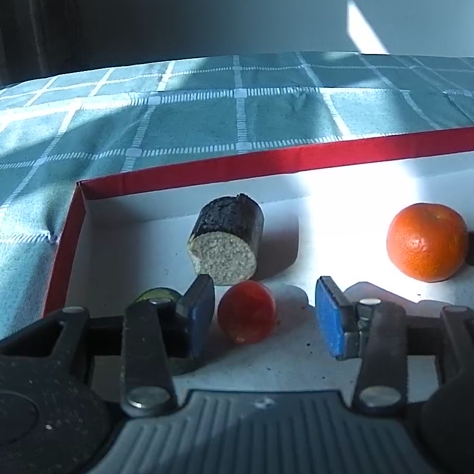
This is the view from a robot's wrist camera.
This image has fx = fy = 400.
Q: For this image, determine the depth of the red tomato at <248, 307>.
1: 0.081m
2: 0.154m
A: 2: 0.154m
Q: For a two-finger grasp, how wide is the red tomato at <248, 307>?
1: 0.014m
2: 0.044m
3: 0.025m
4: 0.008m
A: 3: 0.025m
